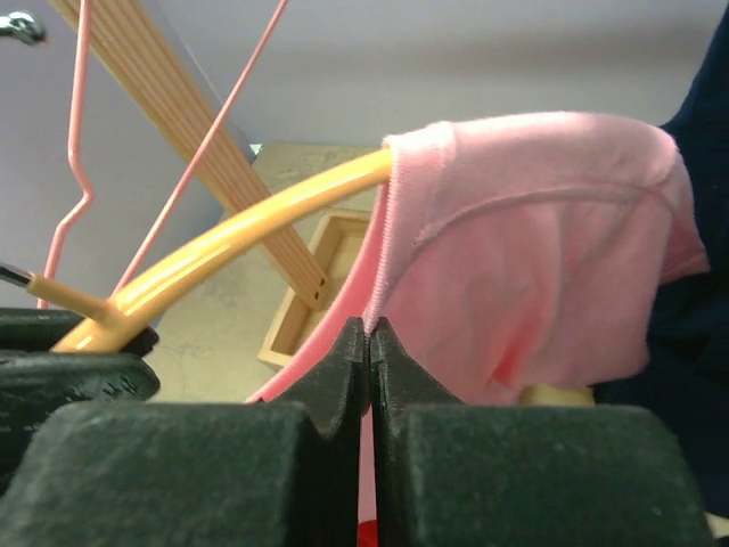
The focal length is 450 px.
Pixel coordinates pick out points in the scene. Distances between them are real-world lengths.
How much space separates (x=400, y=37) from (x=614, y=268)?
485 mm

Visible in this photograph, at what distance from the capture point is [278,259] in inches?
19.95

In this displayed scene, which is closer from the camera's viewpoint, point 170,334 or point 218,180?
point 218,180

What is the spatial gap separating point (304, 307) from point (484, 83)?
383mm

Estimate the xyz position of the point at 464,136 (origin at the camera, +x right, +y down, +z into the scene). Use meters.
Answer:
(0.028, -0.043, 0.135)

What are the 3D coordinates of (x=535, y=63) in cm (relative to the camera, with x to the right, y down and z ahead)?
(20.0, -26.5, 54.2)

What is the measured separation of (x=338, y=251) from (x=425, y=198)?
20.46 inches

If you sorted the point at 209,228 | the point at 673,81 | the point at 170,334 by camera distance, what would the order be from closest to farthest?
the point at 673,81 < the point at 170,334 < the point at 209,228

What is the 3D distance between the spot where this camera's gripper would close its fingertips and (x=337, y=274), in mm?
488

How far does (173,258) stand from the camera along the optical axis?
111mm

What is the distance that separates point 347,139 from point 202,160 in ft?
1.406

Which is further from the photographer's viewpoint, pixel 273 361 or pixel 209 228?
pixel 209 228

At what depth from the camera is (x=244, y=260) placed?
2.323 feet

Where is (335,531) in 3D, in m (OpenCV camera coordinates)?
(-0.005, 0.036, 0.064)

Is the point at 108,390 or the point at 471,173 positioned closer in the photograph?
the point at 108,390

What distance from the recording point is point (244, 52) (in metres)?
0.681

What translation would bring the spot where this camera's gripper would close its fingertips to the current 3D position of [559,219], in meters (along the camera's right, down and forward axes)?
(0.075, -0.039, 0.025)

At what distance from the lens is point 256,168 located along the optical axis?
0.815 m

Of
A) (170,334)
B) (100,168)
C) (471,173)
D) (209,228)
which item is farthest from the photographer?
(209,228)

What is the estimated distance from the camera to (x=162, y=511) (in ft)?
0.099

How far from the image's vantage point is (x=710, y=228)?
0.362 m

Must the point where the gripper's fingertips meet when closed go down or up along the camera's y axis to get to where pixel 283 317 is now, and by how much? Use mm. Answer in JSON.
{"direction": "down", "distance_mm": 32}

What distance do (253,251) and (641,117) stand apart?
57.2 cm

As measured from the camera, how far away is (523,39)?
52.3 cm

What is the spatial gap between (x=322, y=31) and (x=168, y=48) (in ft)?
1.085

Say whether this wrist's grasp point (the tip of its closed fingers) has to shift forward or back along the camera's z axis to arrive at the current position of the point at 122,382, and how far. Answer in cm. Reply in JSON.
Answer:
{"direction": "back", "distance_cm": 4.1}

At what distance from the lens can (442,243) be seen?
15.2cm
